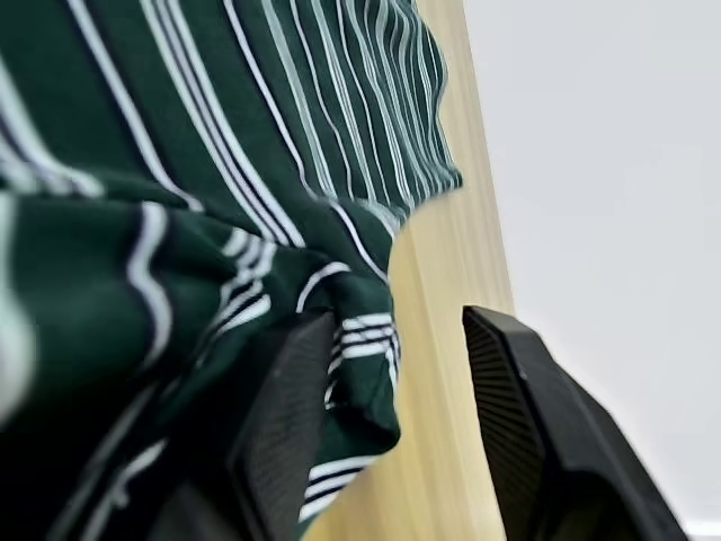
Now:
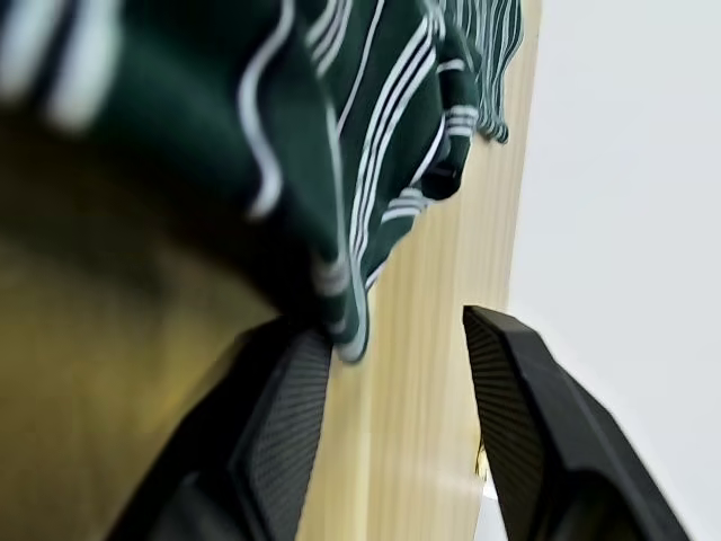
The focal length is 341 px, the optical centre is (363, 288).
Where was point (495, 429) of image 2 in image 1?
on the gripper
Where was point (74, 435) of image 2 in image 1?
out of view
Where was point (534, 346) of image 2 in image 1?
on the gripper
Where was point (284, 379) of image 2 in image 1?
on the gripper
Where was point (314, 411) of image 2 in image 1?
on the gripper
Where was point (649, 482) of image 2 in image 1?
on the gripper
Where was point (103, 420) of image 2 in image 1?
out of view
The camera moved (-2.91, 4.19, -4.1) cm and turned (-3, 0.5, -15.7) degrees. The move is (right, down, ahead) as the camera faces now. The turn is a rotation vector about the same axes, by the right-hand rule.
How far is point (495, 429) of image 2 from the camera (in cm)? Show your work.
Same point in image 1: it moves with the camera, so can't triangulate
Depth by eye ≈ 7.2 cm
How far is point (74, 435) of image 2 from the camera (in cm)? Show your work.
Same point in image 1: out of view, so can't triangulate
Depth by eye ≈ 6.0 cm
